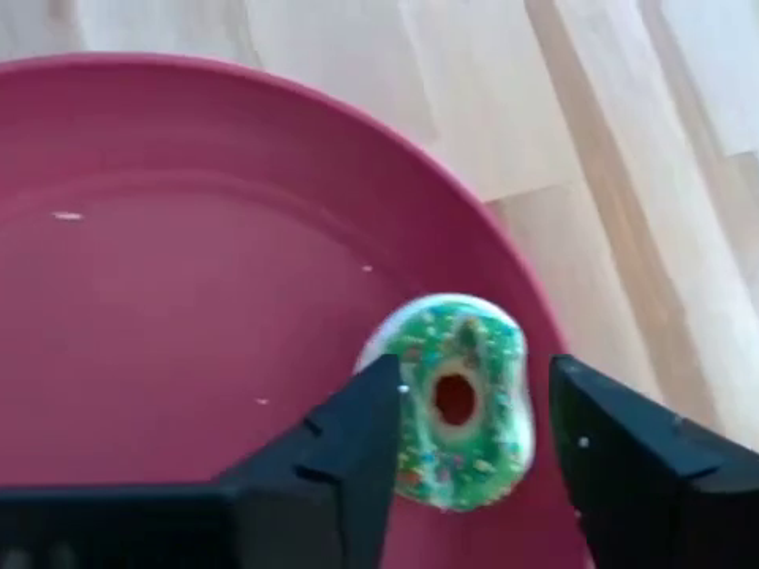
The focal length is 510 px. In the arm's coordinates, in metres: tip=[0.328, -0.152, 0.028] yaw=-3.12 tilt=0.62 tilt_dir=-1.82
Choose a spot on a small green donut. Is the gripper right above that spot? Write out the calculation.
Small green donut: pixel (454, 397)
Going straight down, the gripper lands at: (472, 373)
Offset right in the picture ≈ -0.003 m
Offset up in the picture ≈ -0.005 m
Picture right, in the arm's axes = (cos(yaw), sin(yaw)) = (cos(-3.12), sin(-3.12)) = (-1.000, -0.022)
Picture up, in the arm's axes = (-sin(yaw), cos(yaw)) = (0.022, -1.000)
Move = offset right × picture right + offset up × picture up = -0.003 × (-1.000, -0.022) + (-0.005) × (0.022, -1.000) = (0.003, 0.005) m
Target = tip + move = (0.328, -0.152) + (0.003, 0.005) = (0.331, -0.147) m
Length of the move = √(0.003² + 0.005²) = 0.006 m
Lined up (within 0.02 m)? 0.006 < 0.02, so yes
